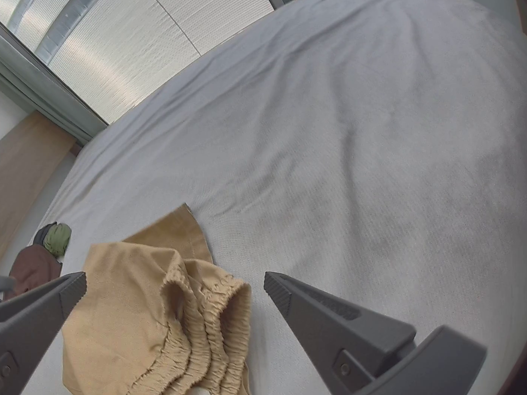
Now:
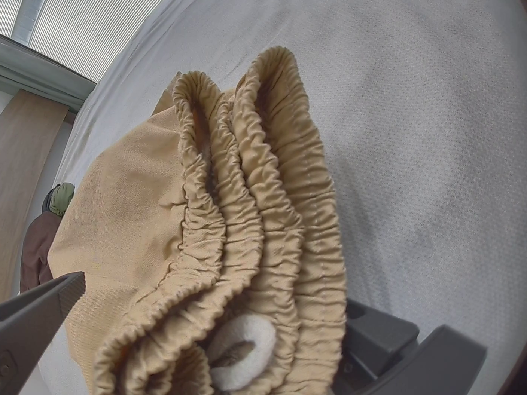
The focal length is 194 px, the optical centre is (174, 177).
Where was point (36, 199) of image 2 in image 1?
[27, 221]
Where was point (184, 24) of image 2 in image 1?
[197, 126]
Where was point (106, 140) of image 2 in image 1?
[111, 206]
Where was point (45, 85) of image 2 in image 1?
[60, 114]
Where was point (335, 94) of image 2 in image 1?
[273, 269]
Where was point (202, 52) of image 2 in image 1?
[205, 176]
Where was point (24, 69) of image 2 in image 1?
[44, 93]
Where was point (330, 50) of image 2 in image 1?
[284, 234]
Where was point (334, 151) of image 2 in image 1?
[259, 304]
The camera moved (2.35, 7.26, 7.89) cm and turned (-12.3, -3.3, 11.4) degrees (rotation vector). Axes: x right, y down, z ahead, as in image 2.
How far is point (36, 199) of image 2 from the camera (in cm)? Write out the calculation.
Same point in image 1: (27, 221)
Lens distortion: too large to triangulate
Depth by eye ≈ 89.1 cm
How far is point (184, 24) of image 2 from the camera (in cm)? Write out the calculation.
Same point in image 1: (197, 126)
Lens distortion: too large to triangulate
Depth by eye ≈ 29.4 cm
